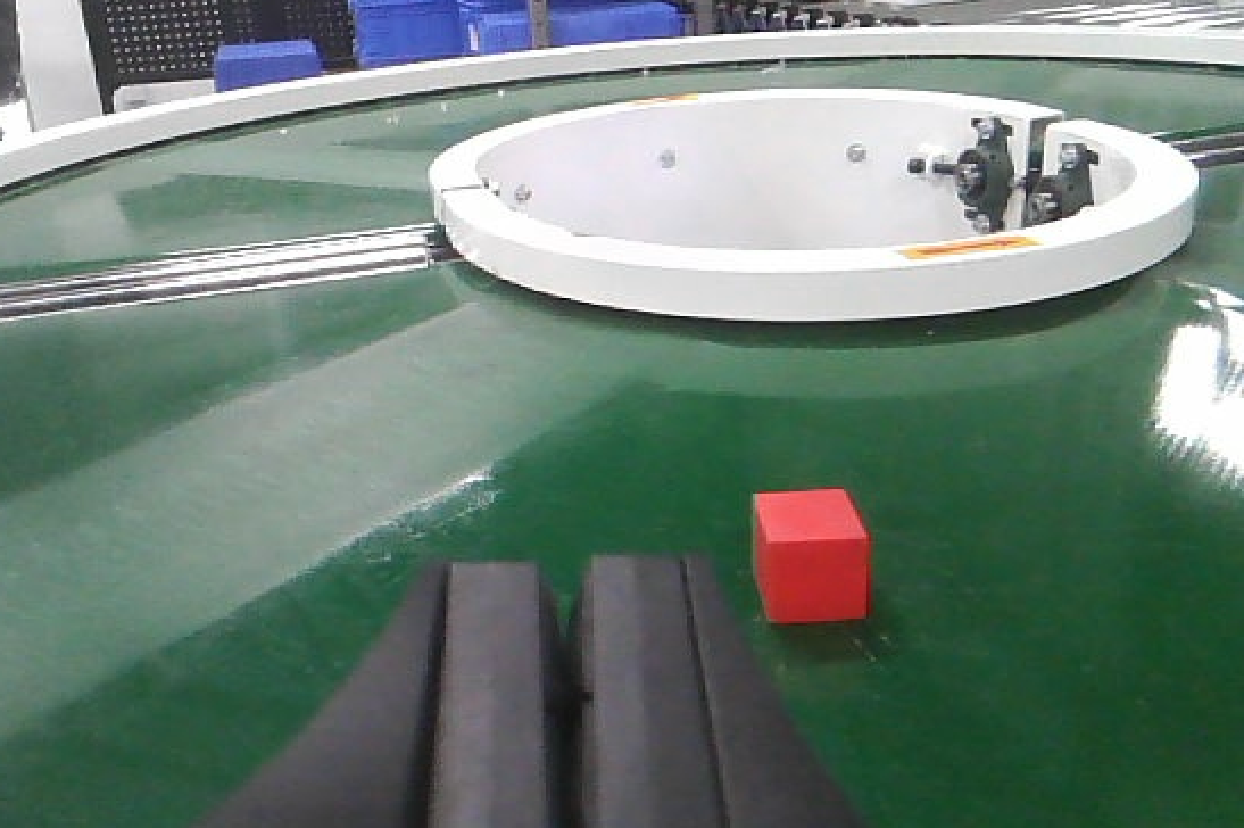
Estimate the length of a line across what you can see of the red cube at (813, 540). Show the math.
Physical size ~ 4.9 cm
Endpoints: (813, 490), (813, 624)
Size in the image = 624 - 490 = 134 px
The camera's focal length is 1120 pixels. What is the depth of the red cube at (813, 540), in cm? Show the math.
Depth = focal length * physical size / size in the image = 1120 * 4.9 / 134 = 41.0 cm
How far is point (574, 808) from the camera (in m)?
0.084
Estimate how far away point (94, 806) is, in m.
0.346
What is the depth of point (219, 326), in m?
0.748
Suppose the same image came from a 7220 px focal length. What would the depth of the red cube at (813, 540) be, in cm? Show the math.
Depth = focal length * physical size / size in the image = 7220 * 4.9 / 134 = 264.0 cm
